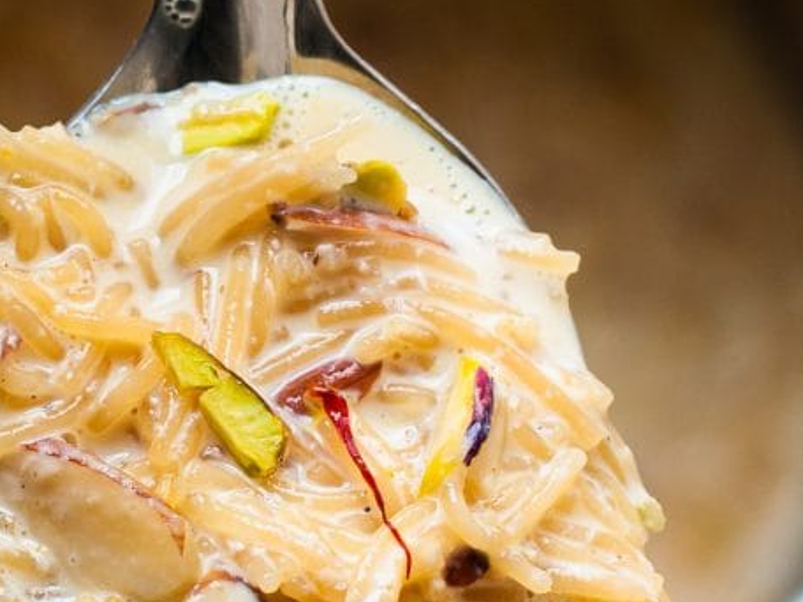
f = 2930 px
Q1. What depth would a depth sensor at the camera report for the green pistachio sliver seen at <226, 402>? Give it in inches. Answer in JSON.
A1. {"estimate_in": 11.1}

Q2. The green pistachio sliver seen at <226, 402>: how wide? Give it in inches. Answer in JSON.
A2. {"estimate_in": 0.2}

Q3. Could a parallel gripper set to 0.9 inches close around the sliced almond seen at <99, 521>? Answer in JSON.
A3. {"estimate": true}

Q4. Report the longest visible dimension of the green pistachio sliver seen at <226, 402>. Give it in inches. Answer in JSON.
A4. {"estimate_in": 0.7}

